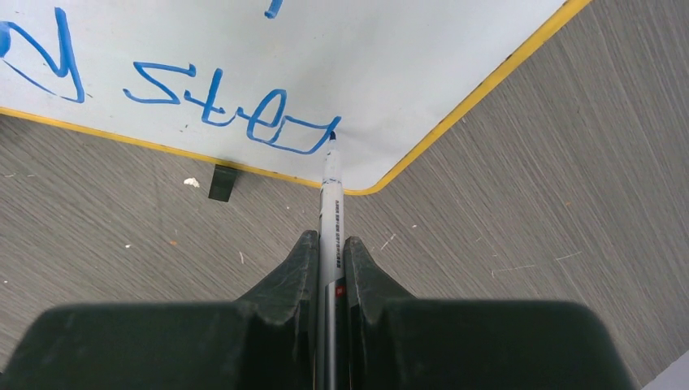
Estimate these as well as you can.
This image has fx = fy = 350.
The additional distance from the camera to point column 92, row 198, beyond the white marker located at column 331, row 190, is 8 cm.
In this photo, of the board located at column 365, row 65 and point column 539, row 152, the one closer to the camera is the board located at column 365, row 65.
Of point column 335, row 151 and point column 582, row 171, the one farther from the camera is point column 582, row 171.
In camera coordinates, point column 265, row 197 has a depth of 25 cm.
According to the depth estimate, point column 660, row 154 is 32 cm from the camera.
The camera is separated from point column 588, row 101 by 29 cm.
